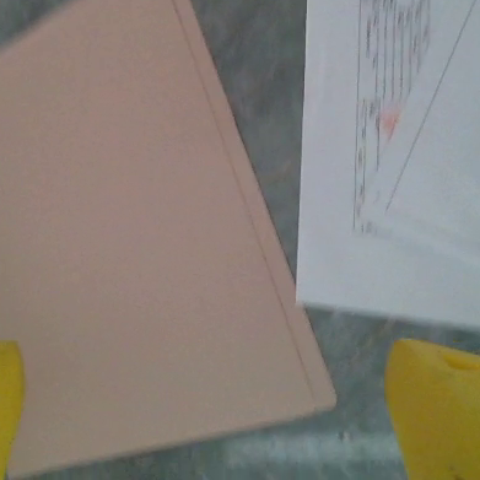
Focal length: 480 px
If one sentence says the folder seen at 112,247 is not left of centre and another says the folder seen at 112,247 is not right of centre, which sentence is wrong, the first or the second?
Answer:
The first
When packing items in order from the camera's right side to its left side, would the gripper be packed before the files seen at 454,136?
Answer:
No
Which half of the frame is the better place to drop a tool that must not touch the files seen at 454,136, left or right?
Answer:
Left
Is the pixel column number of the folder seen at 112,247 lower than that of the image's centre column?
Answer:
Yes
